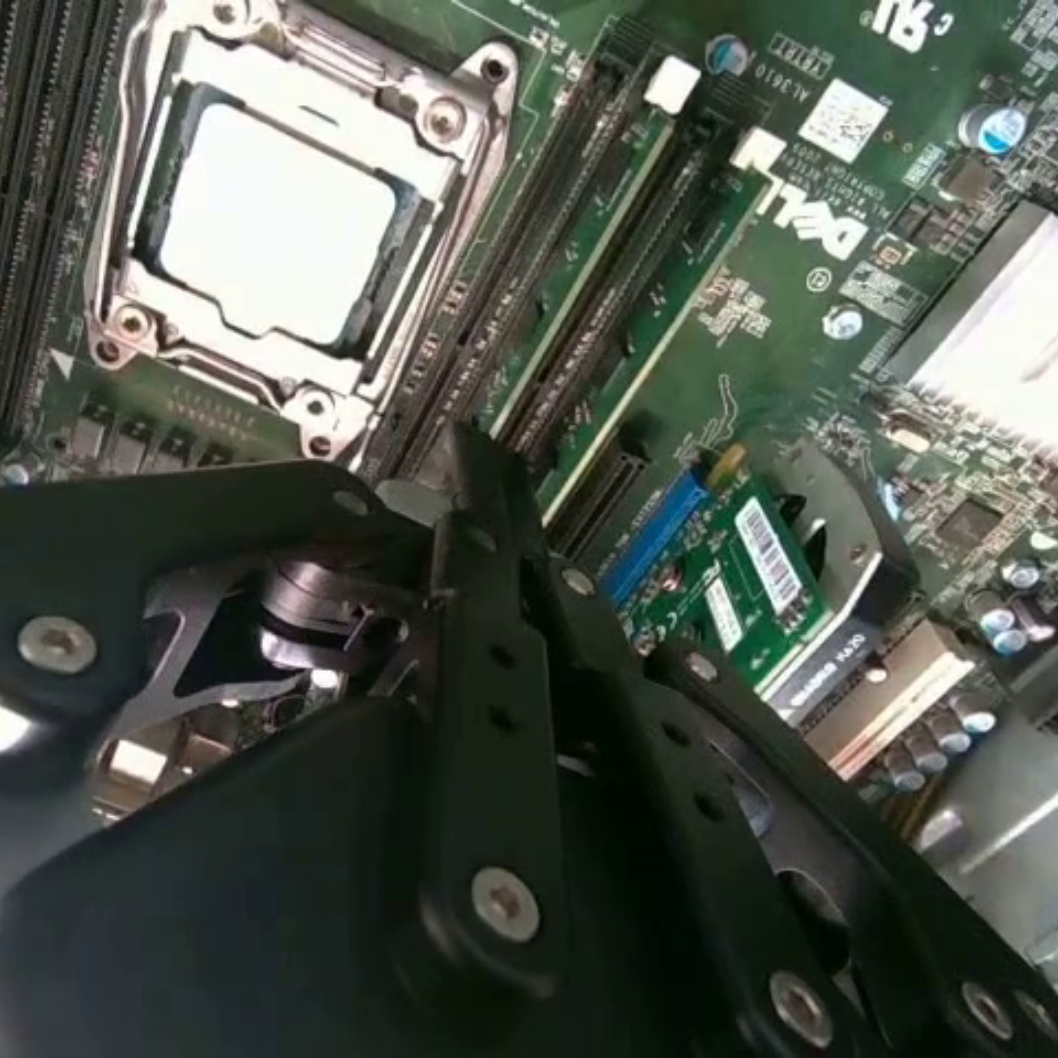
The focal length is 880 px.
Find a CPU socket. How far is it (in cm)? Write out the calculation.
Pixel: (303, 177)
Edge pixels: (103, 190), (454, 259)
Apparent size = sqrt((454 - 103)^2 + (259 - 190)^2) = 358 px
Actual size: about 7.7 cm
Distance = focal length * actual size / apparent size = 880 * 7.7 / 358 = 18.9 cm
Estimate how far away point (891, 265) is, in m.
0.186
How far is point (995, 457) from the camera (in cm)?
20.8
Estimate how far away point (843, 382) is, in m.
0.201
